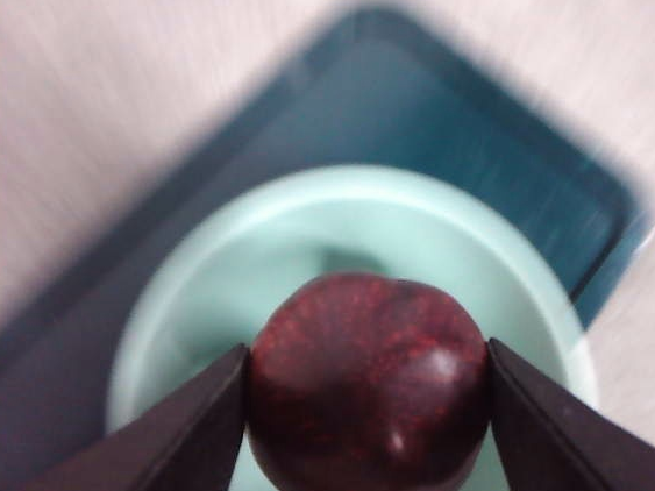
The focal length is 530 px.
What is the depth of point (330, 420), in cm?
10.3
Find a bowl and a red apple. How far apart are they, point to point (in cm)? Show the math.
Bowl: pixel (382, 220), depth ≈ 16.7 cm
Red apple: pixel (367, 406), depth ≈ 10.1 cm
Offset in the image plane ≈ 3.7 cm
Depth offset = 16.7 - 10.1 = 6.6 cm
Straight-line distance = √(offset in the image plane² + depth offset²) = √(3.7² + 6.6²) = 7.6 cm
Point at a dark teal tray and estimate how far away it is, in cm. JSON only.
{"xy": [377, 94], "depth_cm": 23.0}
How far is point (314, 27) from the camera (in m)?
0.241
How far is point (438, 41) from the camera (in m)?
0.241
